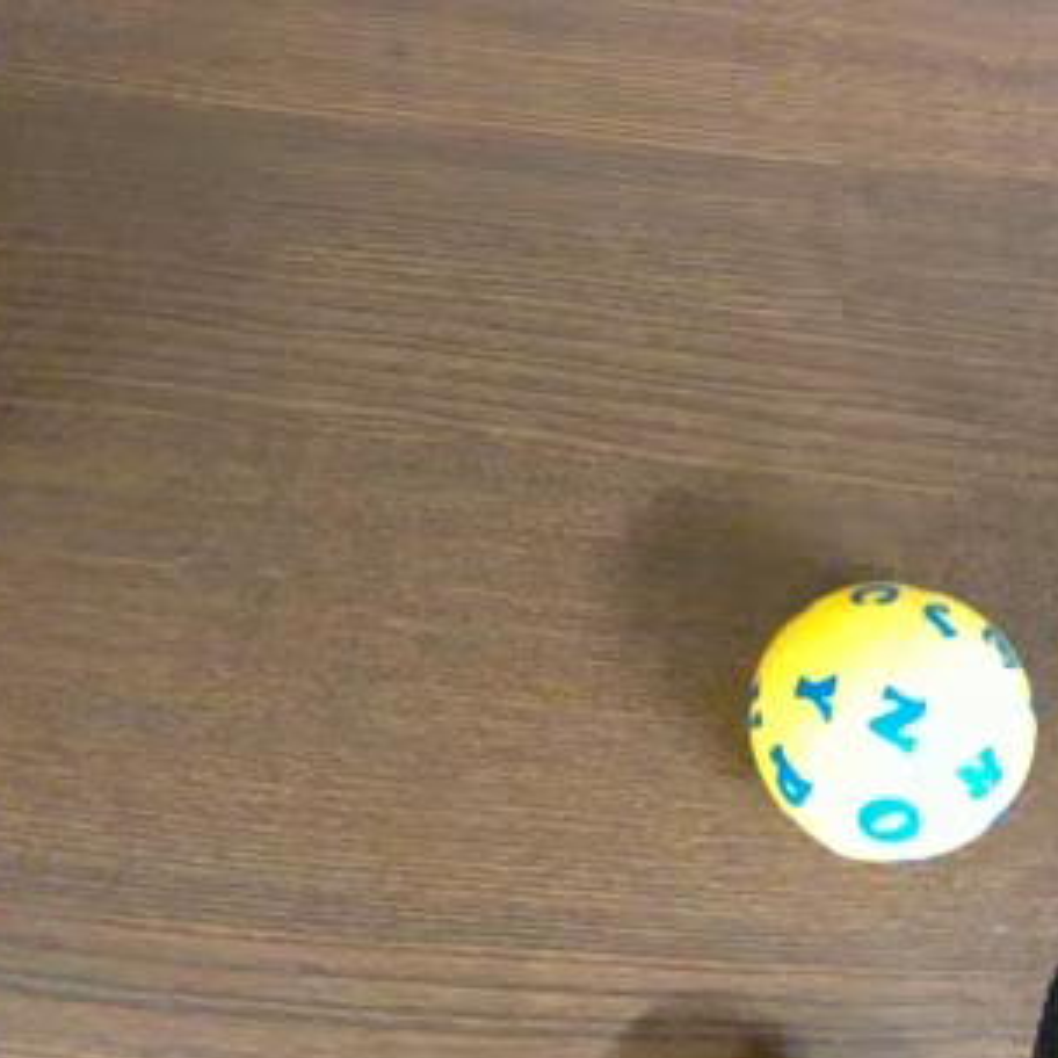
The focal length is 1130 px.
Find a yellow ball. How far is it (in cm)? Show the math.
Position in the image: (892, 701)
Edges: (791, 621), (991, 820)
Apparent size = sqrt((991 - 791)**2 + (820 - 621)**2) = 282 px
True size ~ 6.2 cm
Distance from the camera = focal length * true size / apparent size = 1130 * 6.2 / 282 = 24.8 cm
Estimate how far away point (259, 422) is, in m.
0.329
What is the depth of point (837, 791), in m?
0.252
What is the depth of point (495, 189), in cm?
34.7
